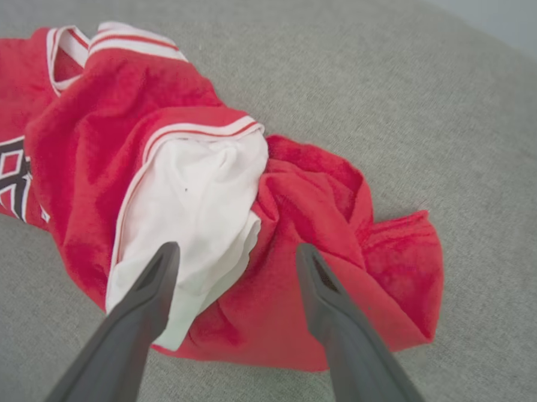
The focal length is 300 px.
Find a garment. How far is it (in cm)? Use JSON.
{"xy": [80, 125], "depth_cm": 15.1}
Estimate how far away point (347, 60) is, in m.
0.227
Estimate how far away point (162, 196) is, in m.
0.144
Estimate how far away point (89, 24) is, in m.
0.246
